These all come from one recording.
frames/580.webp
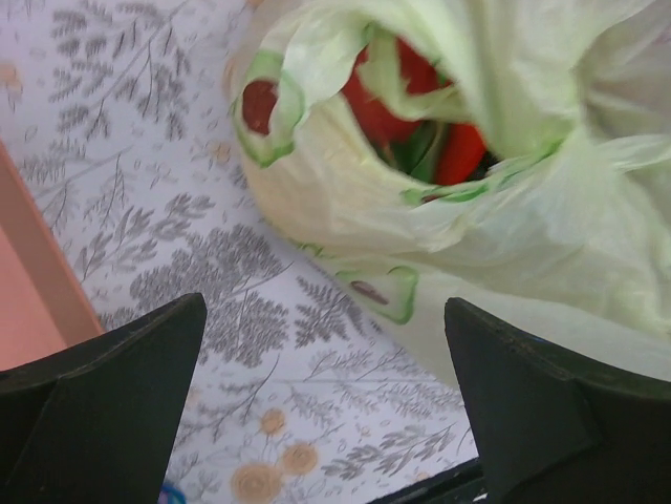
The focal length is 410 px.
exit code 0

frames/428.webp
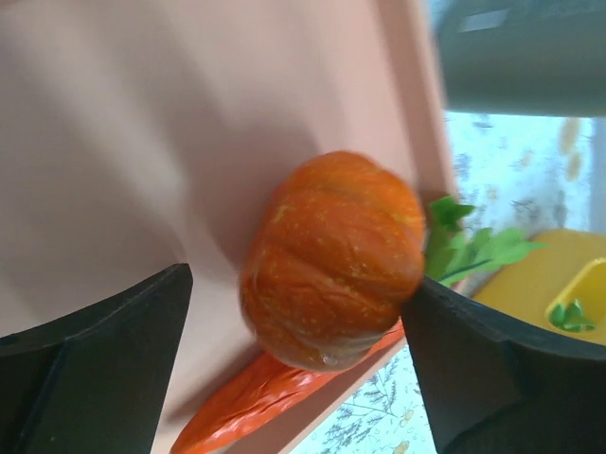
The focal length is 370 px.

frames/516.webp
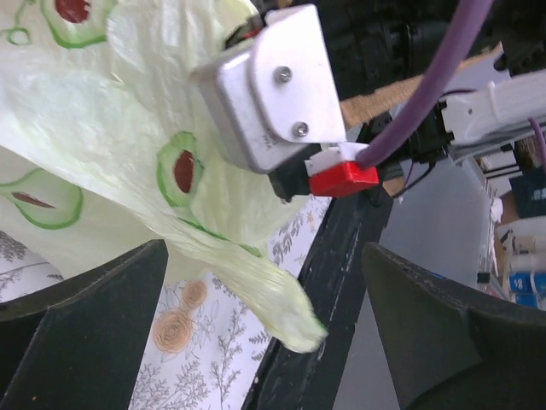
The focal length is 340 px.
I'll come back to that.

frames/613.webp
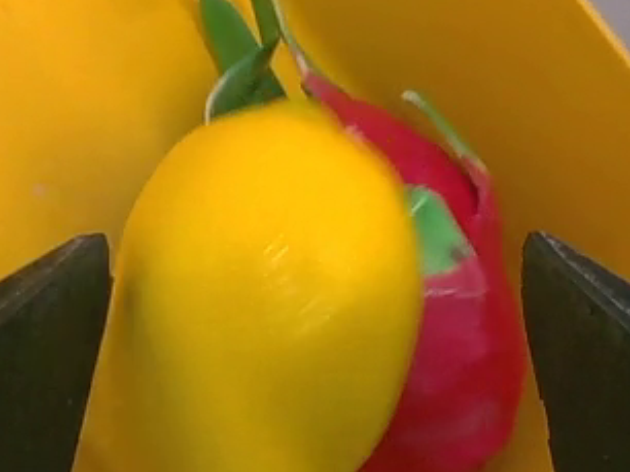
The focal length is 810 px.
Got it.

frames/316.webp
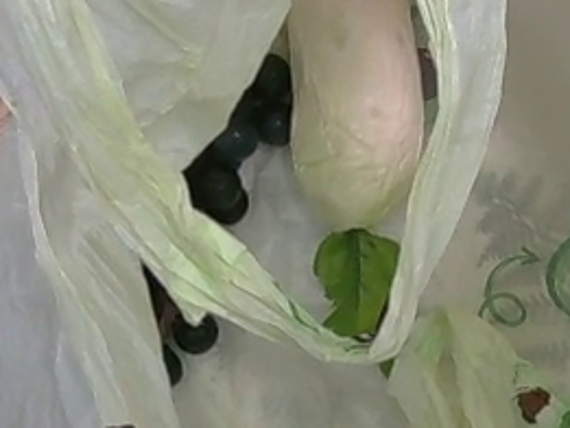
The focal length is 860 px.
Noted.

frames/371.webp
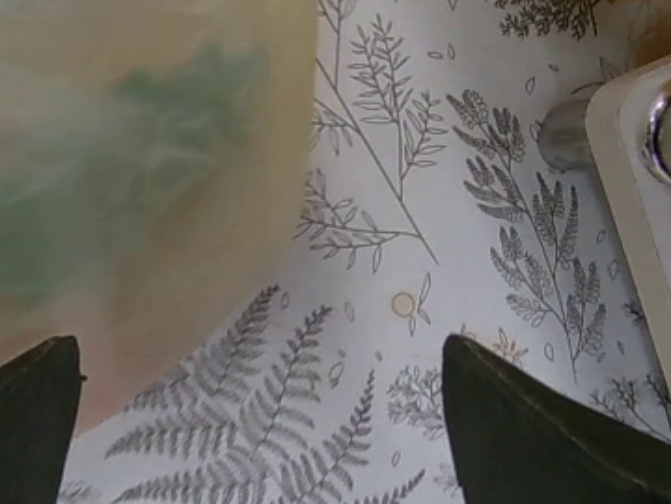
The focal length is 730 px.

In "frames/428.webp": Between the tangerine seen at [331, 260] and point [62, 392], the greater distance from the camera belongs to the tangerine seen at [331, 260].
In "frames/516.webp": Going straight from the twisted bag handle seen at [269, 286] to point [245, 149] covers 9.4 centimeters.
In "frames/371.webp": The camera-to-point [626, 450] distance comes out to 9.2 centimeters.
